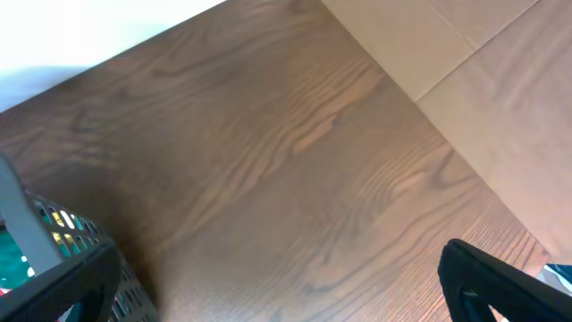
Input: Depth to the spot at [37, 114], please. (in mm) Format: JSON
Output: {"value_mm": 490}
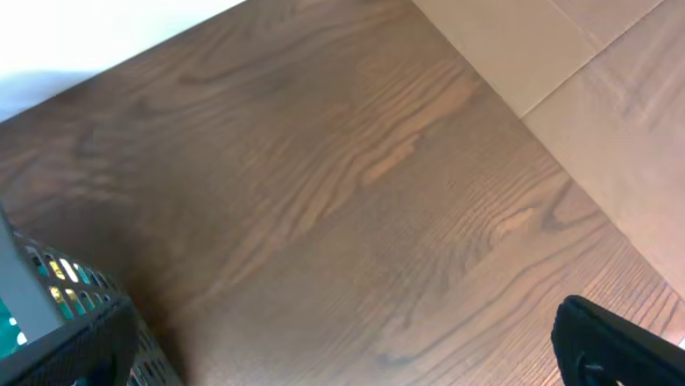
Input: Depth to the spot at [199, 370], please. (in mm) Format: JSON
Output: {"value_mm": 447}
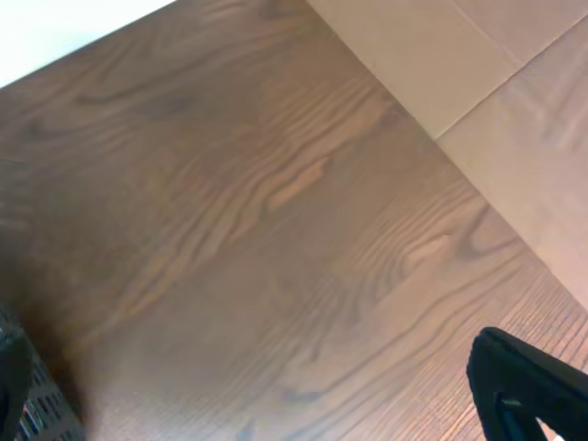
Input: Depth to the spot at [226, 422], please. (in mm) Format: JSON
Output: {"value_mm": 453}
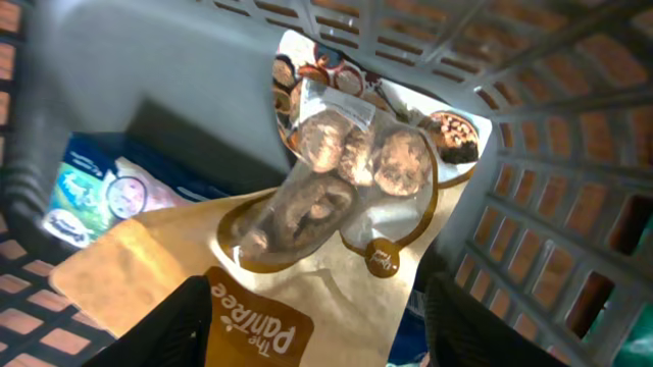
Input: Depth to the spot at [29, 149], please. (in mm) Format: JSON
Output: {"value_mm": 248}
